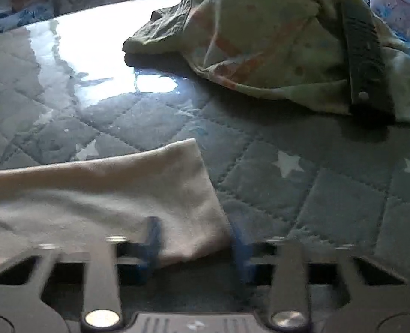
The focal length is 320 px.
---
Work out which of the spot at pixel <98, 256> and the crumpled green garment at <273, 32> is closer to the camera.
the spot at pixel <98, 256>

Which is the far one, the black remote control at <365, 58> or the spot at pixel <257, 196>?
the black remote control at <365, 58>

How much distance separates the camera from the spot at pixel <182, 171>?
16.9 centimetres

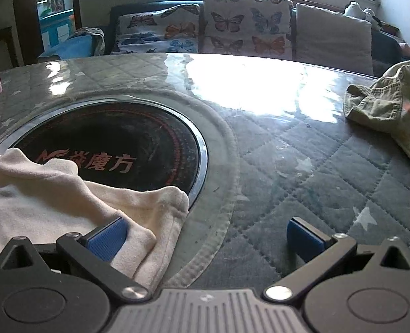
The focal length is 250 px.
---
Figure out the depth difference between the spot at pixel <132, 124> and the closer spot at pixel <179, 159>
4.6 centimetres

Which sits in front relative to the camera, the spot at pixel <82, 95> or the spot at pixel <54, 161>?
the spot at pixel <54, 161>

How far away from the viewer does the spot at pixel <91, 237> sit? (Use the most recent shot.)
9.2 centimetres

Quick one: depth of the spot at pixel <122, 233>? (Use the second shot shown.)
12.9 centimetres

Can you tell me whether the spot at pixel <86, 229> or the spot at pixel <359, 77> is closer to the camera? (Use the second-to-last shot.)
the spot at pixel <86, 229>

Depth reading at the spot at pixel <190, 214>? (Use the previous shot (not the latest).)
15.8 centimetres

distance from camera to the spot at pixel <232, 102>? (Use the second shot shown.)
29.6 centimetres

